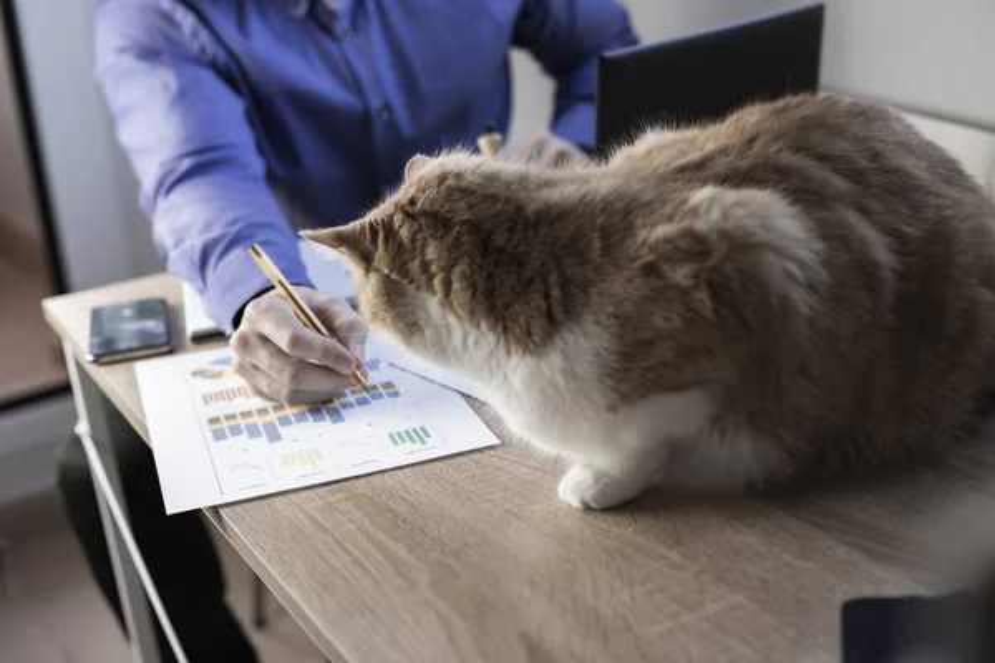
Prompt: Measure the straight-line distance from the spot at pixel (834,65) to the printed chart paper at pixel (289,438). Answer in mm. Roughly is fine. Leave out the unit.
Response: 793

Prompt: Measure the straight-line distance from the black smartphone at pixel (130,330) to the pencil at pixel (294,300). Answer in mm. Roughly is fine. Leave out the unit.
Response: 170

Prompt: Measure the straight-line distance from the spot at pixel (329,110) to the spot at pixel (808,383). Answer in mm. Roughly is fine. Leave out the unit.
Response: 658

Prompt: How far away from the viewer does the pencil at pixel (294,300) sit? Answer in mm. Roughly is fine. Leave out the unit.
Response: 1152

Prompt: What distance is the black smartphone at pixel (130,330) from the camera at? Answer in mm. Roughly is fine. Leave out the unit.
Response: 1245

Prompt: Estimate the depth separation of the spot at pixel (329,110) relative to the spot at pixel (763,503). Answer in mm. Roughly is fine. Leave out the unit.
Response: 478

